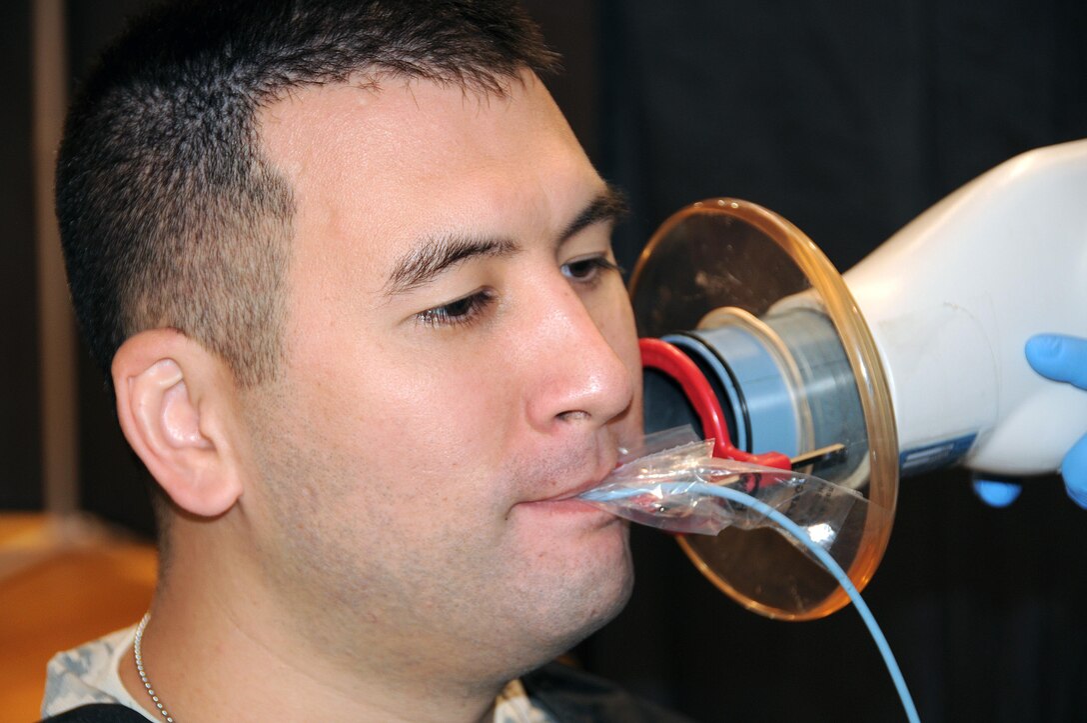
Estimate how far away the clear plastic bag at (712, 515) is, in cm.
129.9
